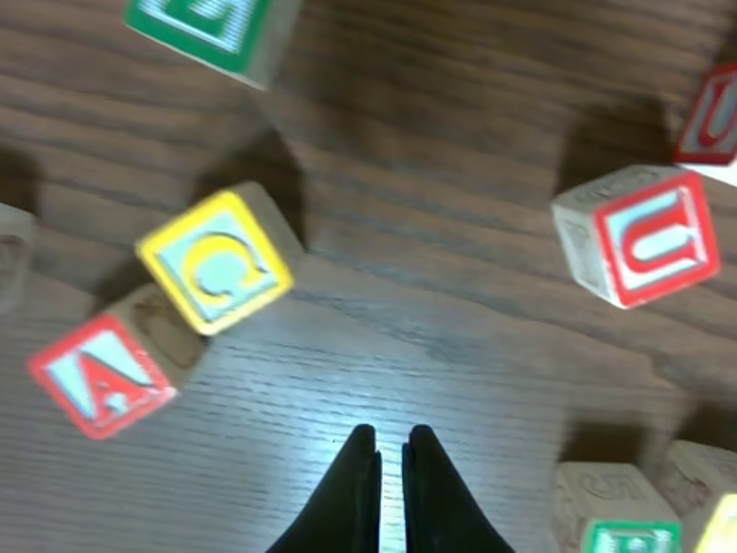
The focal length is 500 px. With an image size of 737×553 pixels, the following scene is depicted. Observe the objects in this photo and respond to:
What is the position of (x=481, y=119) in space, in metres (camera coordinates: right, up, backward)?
(0.034, 0.048, -0.150)

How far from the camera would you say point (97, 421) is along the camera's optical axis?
141 millimetres

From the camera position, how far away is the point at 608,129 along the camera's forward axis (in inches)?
5.92

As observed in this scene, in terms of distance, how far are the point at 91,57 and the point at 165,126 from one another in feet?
0.089

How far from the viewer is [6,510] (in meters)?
0.183

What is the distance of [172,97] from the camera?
14.8 cm

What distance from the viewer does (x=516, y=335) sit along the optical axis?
0.167 metres

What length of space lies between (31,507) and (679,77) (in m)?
0.262

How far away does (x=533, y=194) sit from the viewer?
0.155 metres

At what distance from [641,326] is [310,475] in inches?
5.00

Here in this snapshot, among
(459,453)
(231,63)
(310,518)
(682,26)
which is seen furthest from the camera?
(459,453)

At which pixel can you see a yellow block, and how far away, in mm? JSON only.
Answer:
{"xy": [217, 261], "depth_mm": 130}

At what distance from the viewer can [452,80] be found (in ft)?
0.483

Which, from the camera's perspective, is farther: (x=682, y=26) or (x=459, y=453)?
(x=459, y=453)

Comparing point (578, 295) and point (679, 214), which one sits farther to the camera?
point (578, 295)

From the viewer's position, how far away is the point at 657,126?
0.493ft

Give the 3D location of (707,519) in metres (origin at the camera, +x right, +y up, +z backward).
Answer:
(0.107, -0.077, -0.152)

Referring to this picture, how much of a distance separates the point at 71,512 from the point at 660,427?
0.709 feet
